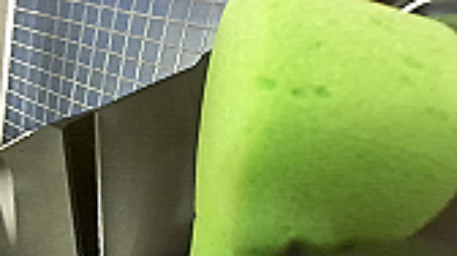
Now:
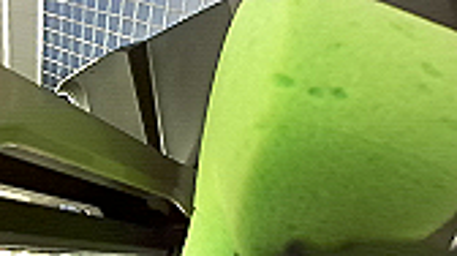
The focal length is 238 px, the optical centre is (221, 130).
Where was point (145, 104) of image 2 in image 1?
[82, 200]
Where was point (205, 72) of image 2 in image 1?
[161, 162]
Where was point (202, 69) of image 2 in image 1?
[158, 158]
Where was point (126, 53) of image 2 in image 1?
[60, 129]
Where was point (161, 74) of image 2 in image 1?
[109, 157]
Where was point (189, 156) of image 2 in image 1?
out of view
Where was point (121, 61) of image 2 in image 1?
[53, 140]
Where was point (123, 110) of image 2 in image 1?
[52, 206]
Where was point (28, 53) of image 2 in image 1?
out of view
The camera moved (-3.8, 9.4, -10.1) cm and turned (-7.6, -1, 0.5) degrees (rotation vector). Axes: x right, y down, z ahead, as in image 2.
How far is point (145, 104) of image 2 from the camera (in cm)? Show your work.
Match in image 1: (82, 200)
Lens distortion: small
Without the rotation = (82, 200) rotated by (7.6, 1, -0.5) degrees = (92, 167)
Parallax in y = 167 - 104 = 63 px
Pixels from centre = 167 - 130 = 37 px
Depth = (focal length × move down - pixels from centre × move ahead) / parallax = (238 × 9.4 - 37 × (-10.1)) / 63 = (2237.2 - (-373.7)) / 63 = 2610.9 / 63 = 41.4 cm
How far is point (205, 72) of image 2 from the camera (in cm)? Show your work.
Match in image 1: (161, 162)
Lens distortion: small
Without the rotation = (161, 162) rotated by (7.6, 1, -0.5) degrees = (166, 131)
Parallax in y = 131 - 72 = 59 px
Pixels from centre = 131 - 130 = 1 px
Depth = (focal length × move down - pixels from centre × move ahead) / parallax = (238 × 9.4 - 1 × (-10.1)) / 59 = (2237.2 - (-10.1)) / 59 = 2247.3 / 59 = 38.1 cm
